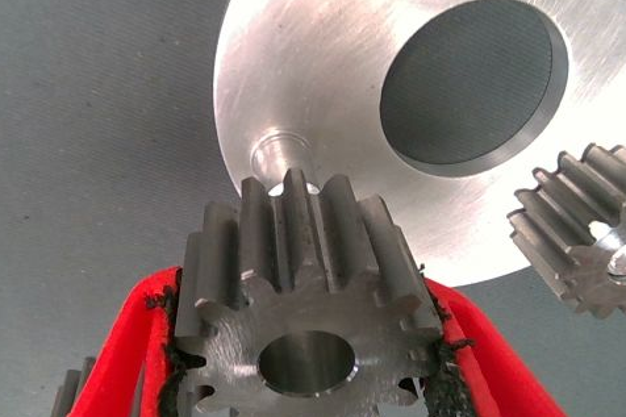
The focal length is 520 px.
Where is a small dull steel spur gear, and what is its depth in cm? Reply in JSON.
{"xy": [308, 315], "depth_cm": 7.3}
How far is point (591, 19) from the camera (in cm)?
12.9
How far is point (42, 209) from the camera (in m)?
0.154
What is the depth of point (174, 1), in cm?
12.6
